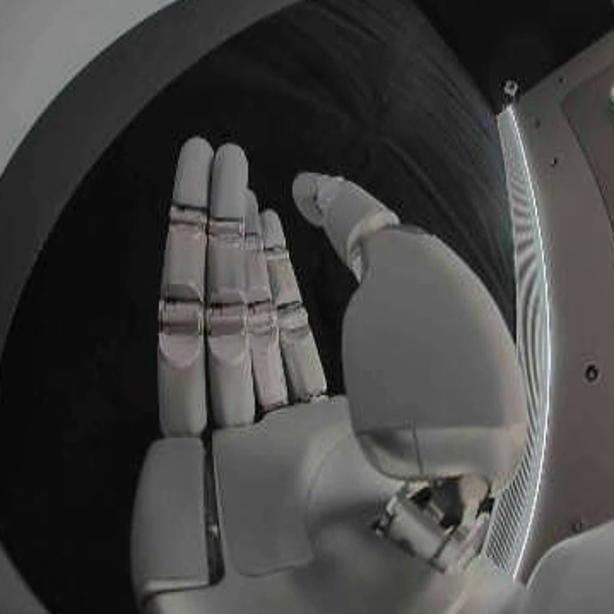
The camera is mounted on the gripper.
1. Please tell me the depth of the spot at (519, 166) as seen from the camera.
approx. 1.377 metres
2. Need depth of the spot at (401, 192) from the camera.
approx. 0.806 metres
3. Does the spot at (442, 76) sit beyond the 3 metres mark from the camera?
no
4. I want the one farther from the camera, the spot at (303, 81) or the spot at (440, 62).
the spot at (440, 62)
